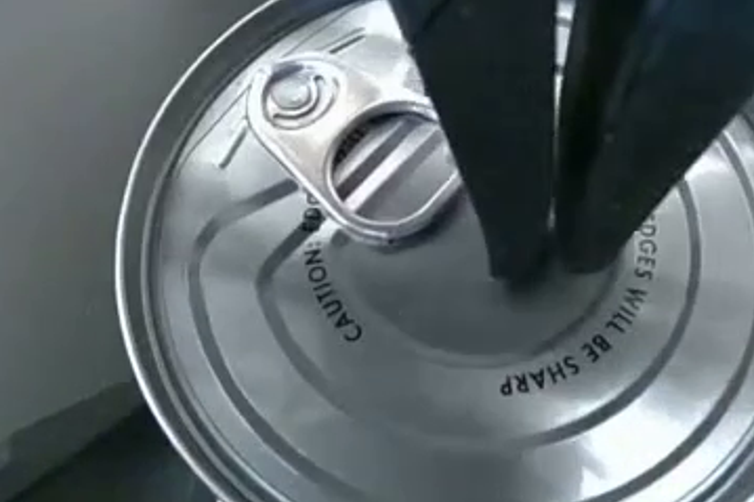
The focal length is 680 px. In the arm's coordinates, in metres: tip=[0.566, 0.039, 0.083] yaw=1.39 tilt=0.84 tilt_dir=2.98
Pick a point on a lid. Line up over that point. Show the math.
Lid: at (570, 332)
Going straight down, the gripper lands at: (467, 381)
Error right in the picture ≈ 0.011 m
Error up in the picture ≈ -0.003 m
Picture right, in the arm's axes = (cos(yaw), sin(yaw)) = (cos(1.39), sin(1.39)) = (0.180, 0.984)
Picture up, in the arm's axes = (-sin(yaw), cos(yaw)) = (-0.984, 0.180)
Move = error right * picture right + error up * picture up = 0.011 * (0.180, 0.984) + (-0.003) * (-0.984, 0.180) = (0.005, 0.010) m
New position = tip + move = (0.566, 0.039) + (0.005, 0.010) = (0.571, 0.049) m
Distance to move = sqrt(0.005^2 + 0.010^2) = 0.011 m
Lined up already (within 0.02 m)? 0.011 < 0.02, so yes
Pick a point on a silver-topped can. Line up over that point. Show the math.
Silver-topped can: at (355, 402)
Going straight down, the gripper lands at: (467, 381)
Error right in the picture ≈ -0.015 m
Error up in the picture ≈ -0.011 m
Picture right, in the arm's axes = (cos(yaw), sin(yaw)) = (cos(1.39), sin(1.39)) = (0.180, 0.984)
Picture up, in the arm's axes = (-sin(yaw), cos(yaw)) = (-0.984, 0.180)
Move = error right * picture right + error up * picture up = -0.015 * (0.180, 0.984) + (-0.011) * (-0.984, 0.180) = (0.008, -0.017) m
New position = tip + move = (0.566, 0.039) + (0.008, -0.017) = (0.574, 0.022) m
Distance to move = sqrt(0.008^2 + (-0.017)^2) = 0.019 m
Lined up already (within 0.02 m)? 0.019 < 0.02, so yes
